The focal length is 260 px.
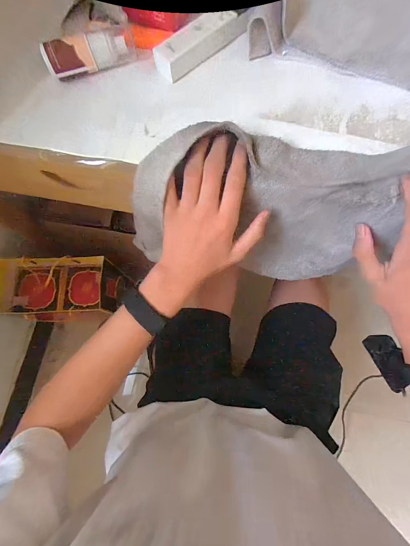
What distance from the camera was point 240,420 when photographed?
15.81 inches

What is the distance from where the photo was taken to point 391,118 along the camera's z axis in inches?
11.24

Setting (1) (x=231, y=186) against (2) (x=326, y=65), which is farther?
(2) (x=326, y=65)

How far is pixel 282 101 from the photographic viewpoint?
0.945 ft

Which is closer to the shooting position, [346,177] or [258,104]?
[346,177]

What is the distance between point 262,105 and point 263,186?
96mm

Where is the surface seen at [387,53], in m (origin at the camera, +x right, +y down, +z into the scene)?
(0.204, -0.245, 0.296)

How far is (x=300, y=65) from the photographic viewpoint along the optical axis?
29.7cm

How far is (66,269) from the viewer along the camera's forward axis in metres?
0.68

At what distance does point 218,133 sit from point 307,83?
135mm

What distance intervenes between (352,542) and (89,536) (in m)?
0.23

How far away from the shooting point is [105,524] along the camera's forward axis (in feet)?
0.72

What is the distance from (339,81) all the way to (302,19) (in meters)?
0.09

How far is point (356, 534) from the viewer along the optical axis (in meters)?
0.25

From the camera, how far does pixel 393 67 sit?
292 mm

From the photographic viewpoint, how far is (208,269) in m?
0.30

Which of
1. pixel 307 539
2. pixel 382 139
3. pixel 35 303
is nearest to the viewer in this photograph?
pixel 307 539

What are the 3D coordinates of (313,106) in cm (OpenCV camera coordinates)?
(11.7, -18.0, 28.7)

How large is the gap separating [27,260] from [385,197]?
2.387 ft

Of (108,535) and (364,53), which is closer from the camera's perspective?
(108,535)

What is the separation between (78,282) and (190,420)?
1.549 ft

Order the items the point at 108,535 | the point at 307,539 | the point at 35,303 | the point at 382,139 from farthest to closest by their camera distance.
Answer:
the point at 35,303
the point at 382,139
the point at 307,539
the point at 108,535

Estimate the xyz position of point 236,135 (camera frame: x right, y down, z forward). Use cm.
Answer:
(2.9, -12.9, 24.8)
